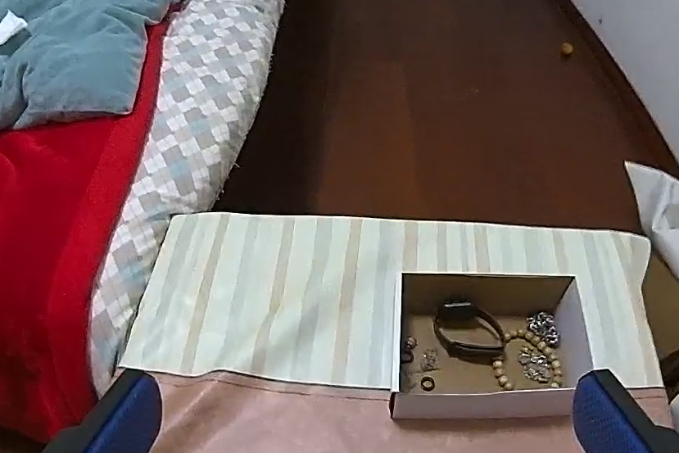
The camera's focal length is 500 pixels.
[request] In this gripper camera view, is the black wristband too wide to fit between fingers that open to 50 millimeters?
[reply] Yes
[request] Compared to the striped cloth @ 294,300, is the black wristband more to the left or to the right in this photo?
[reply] right
